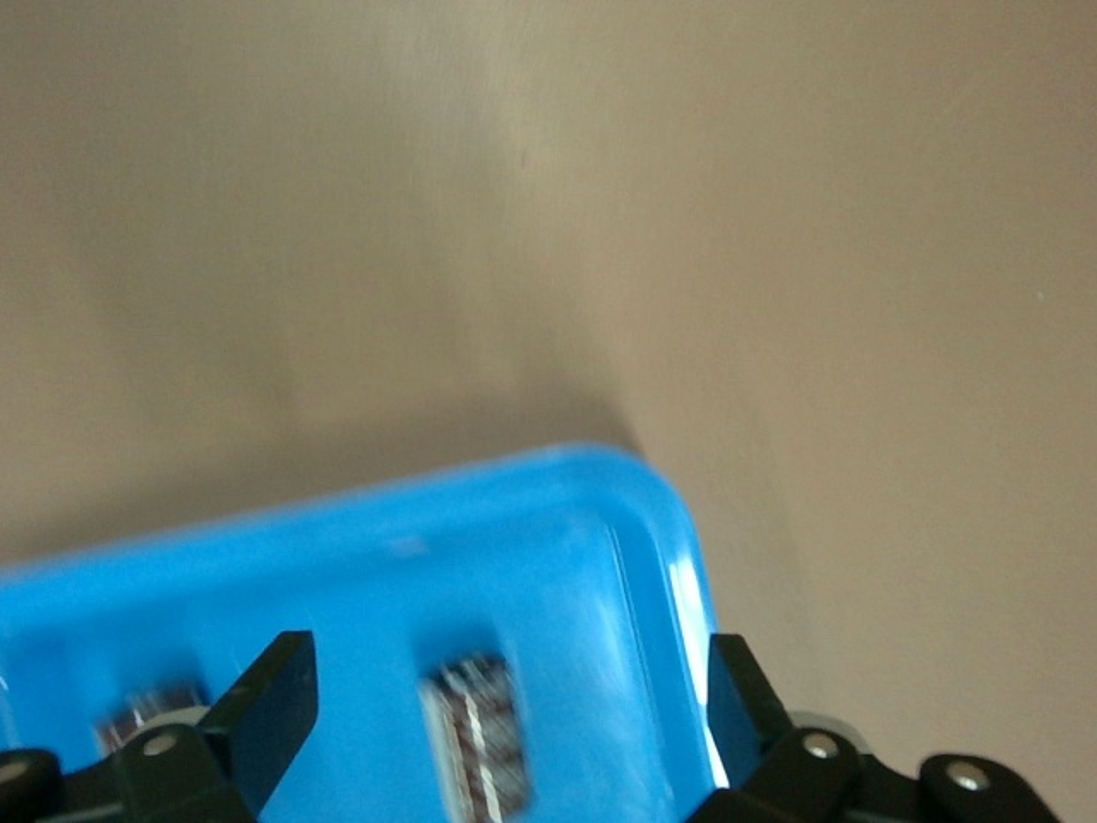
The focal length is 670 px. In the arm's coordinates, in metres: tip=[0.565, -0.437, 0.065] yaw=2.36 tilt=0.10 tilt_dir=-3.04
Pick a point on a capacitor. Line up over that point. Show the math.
Capacitor: at (475, 743)
Where the gripper would land: (513, 593)
Gap right in the image ≈ -0.014 m
Gap up in the image ≈ -0.051 m
Image right, in the arm's axes = (cos(yaw), sin(yaw)) = (cos(2.36), sin(2.36)) = (-0.710, 0.704)
Image up, in the arm's axes = (-sin(yaw), cos(yaw)) = (-0.704, -0.710)
Move = gap right · image right + gap up · image up = -0.014 · (-0.710, 0.704) + (-0.051) · (-0.704, -0.710) = (0.046, 0.026) m
Target = tip + move = (0.565, -0.437) + (0.046, 0.026) = (0.611, -0.411) m
Length of the move = √(0.046² + 0.026²) = 0.053 m
Lined up before the move (within 0.02 m)? 0.053 ≥ 0.02, so no
